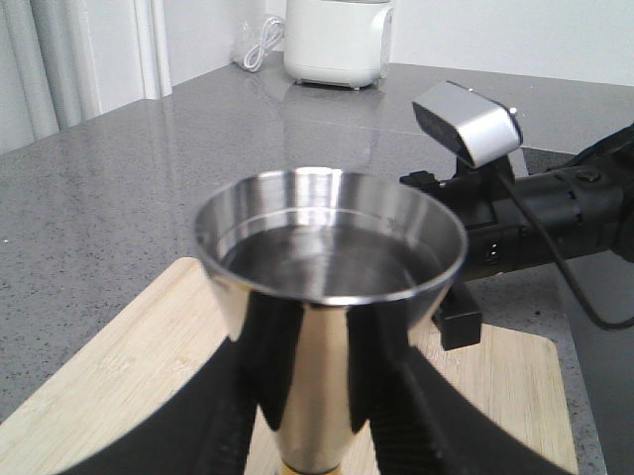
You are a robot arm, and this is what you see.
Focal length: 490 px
From the viewpoint of this photo, the surface at (349, 165) is 24.6 inches away.
From the viewpoint of this photo, the surface at (502, 300) is 15.2 inches away.
From the viewpoint of this photo, the surface at (611, 340) is 13.7 inches away.
From the viewpoint of this photo, the surface at (100, 321) is 13.3 inches away.
From the viewpoint of this photo, the surface at (227, 435) is 2.9 inches away.
